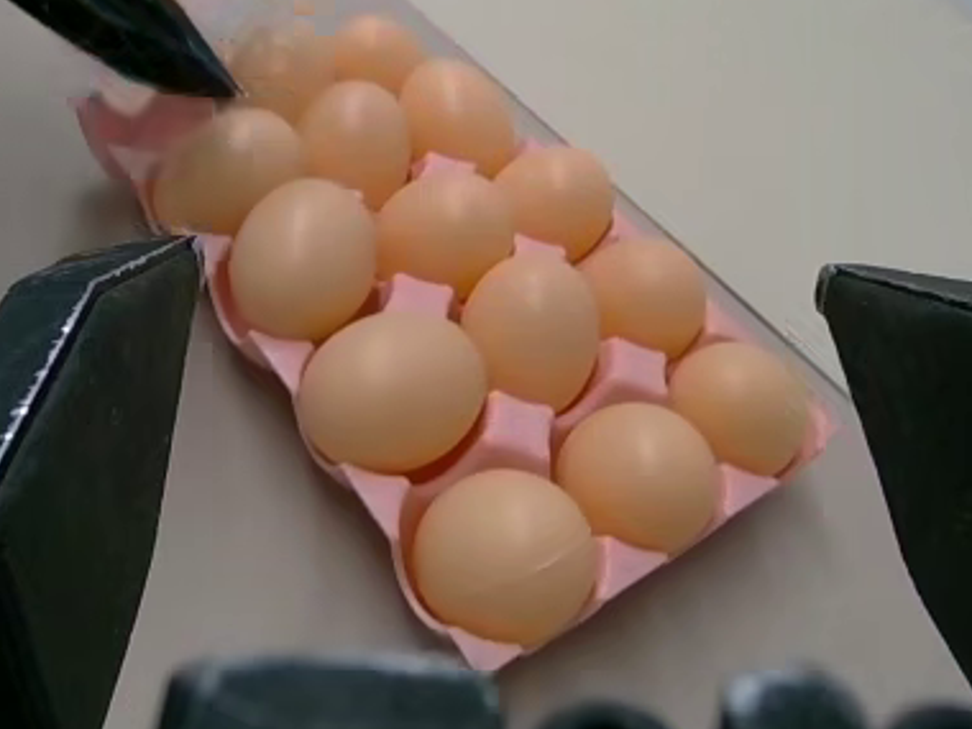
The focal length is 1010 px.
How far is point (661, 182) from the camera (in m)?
0.42
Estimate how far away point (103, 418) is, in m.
0.07
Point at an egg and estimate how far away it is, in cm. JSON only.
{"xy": [505, 558], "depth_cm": 21.9}
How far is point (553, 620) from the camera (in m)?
0.22
